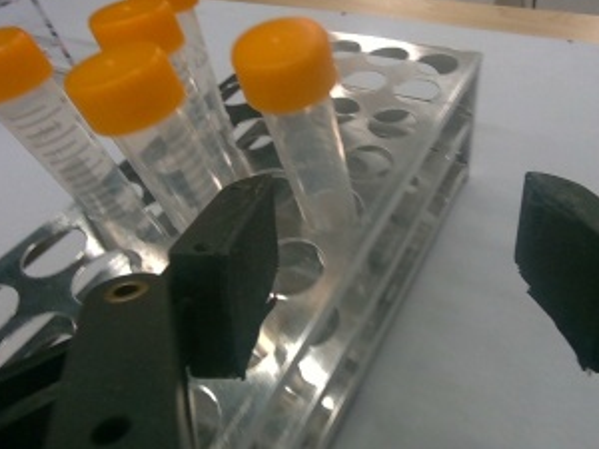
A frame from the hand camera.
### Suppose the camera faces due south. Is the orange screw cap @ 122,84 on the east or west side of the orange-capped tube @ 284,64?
East

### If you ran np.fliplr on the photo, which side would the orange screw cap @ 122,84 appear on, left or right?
Right

